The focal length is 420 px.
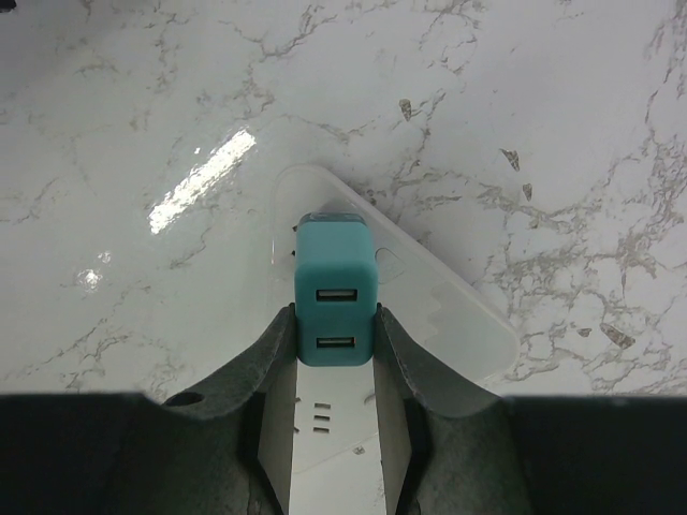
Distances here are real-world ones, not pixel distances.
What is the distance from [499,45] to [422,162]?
0.070m

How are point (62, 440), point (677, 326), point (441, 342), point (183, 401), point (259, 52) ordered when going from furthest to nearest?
point (677, 326) → point (441, 342) → point (259, 52) → point (183, 401) → point (62, 440)

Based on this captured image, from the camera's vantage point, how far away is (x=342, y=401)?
21.9 cm

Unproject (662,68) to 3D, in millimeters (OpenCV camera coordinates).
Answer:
(171, -101, 221)

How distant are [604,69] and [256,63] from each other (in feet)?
0.590

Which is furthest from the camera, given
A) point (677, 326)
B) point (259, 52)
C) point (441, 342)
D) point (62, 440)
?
point (677, 326)

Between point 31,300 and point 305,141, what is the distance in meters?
0.159

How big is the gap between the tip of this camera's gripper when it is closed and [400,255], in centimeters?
6.0

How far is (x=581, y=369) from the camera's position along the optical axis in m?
0.249

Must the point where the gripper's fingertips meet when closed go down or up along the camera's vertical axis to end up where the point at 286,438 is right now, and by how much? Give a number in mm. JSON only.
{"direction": "down", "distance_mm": 21}

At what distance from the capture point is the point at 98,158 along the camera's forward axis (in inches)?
7.88

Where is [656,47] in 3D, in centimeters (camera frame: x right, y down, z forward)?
(16.5, -11.1, 21.8)

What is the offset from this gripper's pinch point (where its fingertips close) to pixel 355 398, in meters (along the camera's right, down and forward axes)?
(0.009, 0.052, 0.068)

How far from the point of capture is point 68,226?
0.204 metres

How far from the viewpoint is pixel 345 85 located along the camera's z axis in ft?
0.675

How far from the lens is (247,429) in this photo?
6.1 centimetres

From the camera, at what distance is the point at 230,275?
0.217 m

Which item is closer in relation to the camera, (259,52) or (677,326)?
(259,52)

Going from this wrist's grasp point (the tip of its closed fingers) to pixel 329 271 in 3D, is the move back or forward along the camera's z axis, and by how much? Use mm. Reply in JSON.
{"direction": "back", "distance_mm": 20}

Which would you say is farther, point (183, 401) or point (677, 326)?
point (677, 326)

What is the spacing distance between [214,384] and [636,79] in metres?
0.257

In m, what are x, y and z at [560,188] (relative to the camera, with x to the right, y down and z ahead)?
(0.119, -0.038, 0.227)

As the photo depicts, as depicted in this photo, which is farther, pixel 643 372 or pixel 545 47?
pixel 643 372

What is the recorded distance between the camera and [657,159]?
230 mm

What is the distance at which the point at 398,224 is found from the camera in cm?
22.0

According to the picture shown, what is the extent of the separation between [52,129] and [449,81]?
193 mm

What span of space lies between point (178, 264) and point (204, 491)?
6.94 inches
